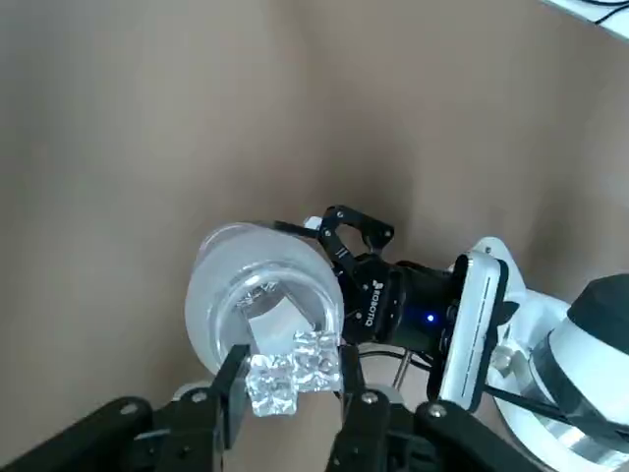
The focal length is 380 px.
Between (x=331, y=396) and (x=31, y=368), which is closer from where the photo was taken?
(x=31, y=368)

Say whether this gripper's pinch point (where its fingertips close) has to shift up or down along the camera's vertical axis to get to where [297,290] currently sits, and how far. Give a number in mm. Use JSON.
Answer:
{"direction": "up", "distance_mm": 23}

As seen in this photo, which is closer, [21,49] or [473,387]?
[473,387]

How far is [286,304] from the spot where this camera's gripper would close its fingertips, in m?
0.057

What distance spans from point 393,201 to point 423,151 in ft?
0.236

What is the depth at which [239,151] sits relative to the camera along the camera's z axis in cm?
40.1

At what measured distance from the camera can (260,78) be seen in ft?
1.319

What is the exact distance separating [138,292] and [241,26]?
0.961 feet

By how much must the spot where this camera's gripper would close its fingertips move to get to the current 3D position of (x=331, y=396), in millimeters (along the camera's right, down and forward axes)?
(27, 134, 296)

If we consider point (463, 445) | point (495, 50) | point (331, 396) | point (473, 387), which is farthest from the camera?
point (495, 50)

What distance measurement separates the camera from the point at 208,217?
1.300 ft

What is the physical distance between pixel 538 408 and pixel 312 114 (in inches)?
13.79

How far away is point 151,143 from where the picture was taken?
0.375m

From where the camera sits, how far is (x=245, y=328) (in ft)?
0.649

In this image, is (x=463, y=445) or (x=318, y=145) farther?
(x=318, y=145)

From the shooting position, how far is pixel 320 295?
0.711 feet

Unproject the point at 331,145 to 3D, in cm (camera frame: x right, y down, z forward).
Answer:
(1.7, -10.9, 43.0)

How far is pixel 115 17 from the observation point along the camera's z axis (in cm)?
35.8

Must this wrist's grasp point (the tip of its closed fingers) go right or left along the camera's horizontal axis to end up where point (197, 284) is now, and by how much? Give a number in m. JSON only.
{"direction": "left", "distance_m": 0.061}

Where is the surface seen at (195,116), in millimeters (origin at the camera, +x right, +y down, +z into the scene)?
(-123, -127, 385)

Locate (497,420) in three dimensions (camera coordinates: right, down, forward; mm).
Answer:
(237, 233, 492)

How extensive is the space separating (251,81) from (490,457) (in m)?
0.397

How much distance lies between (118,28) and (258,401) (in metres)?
0.379

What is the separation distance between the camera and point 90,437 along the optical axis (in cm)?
9.1

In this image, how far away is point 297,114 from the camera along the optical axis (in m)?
0.416

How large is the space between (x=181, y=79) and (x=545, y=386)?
432 millimetres

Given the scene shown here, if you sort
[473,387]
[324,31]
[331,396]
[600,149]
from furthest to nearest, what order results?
[600,149], [331,396], [324,31], [473,387]
